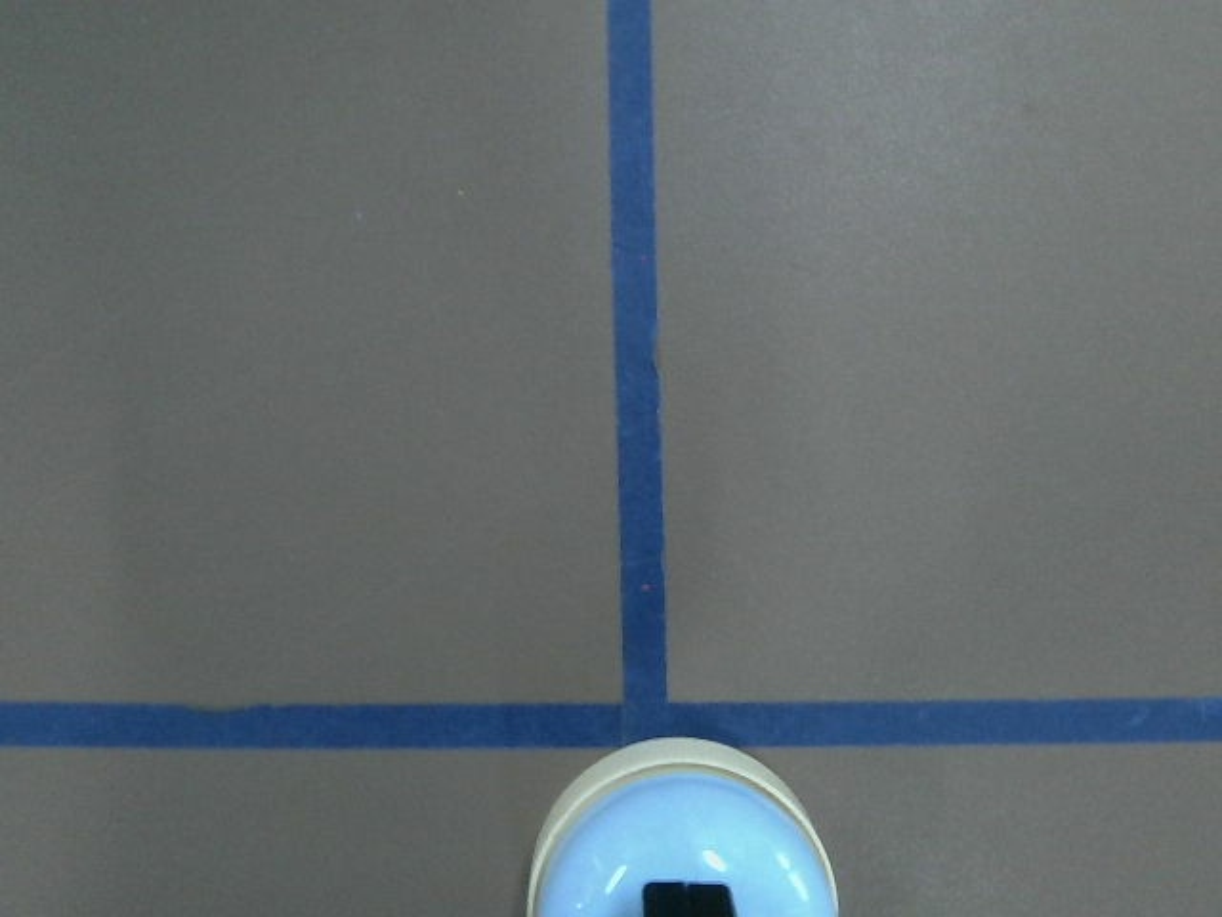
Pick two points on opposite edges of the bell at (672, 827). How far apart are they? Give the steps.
Actual span ≈ 5.5 cm
Edge pixels: (543, 827), (812, 827)
Span in the image = 812 - 543 = 269 px
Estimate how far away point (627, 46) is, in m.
0.199
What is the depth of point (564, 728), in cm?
19.4
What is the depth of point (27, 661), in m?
0.195
